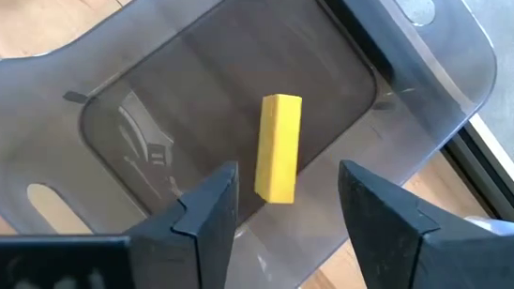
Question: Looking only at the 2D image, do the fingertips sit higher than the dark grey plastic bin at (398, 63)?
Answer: No.

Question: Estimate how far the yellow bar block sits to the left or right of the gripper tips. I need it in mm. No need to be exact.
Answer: Close to 3 mm to the left.

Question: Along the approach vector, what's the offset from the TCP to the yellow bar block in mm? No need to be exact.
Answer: 59 mm more.

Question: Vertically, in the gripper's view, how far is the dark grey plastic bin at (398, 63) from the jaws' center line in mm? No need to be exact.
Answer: Just 21 mm up.

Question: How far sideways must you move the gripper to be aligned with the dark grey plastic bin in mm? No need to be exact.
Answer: Maybe 78 mm to the right.

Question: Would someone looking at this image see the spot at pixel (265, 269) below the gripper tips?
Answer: Yes.

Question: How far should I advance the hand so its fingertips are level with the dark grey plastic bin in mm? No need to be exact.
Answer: Approx. 103 mm.

